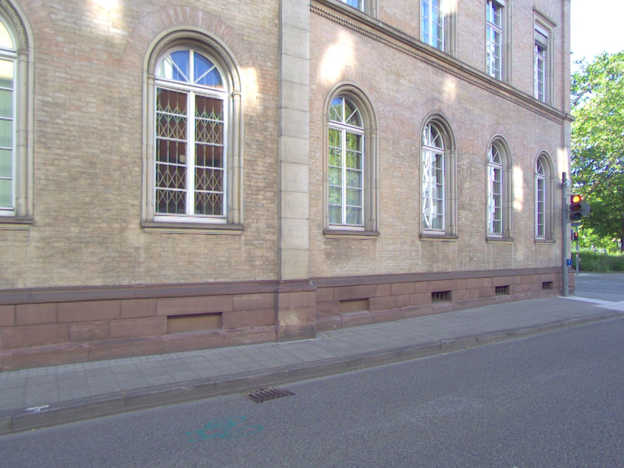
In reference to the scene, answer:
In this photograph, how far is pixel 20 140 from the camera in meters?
5.02

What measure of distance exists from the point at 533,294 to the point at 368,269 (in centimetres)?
753

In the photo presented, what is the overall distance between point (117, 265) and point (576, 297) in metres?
13.6

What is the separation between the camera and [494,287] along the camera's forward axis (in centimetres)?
1258

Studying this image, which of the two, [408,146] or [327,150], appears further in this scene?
[408,146]

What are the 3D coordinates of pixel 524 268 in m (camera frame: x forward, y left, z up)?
(13.45, -6.50, -1.01)

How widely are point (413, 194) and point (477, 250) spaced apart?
315 centimetres

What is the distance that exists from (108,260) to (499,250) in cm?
1067

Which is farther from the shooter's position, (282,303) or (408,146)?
(408,146)

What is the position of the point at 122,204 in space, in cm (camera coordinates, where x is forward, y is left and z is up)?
(563, 260, 40)

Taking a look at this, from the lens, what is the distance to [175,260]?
605 cm

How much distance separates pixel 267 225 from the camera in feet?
22.6

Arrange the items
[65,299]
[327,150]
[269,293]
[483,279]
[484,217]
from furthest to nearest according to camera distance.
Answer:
[484,217] > [483,279] > [327,150] > [269,293] > [65,299]

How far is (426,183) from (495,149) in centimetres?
374

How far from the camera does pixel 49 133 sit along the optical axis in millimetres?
5225

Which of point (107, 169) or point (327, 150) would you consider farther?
point (327, 150)

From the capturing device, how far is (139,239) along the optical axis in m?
5.77

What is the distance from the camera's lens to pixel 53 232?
5.21 metres

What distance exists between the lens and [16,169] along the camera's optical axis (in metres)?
5.00

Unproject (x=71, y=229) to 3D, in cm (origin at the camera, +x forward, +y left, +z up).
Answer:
(532, 316, 6)

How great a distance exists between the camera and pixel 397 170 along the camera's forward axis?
942 centimetres

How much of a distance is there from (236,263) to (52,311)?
2.59 metres

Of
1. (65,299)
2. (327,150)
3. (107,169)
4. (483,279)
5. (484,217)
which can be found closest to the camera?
(65,299)
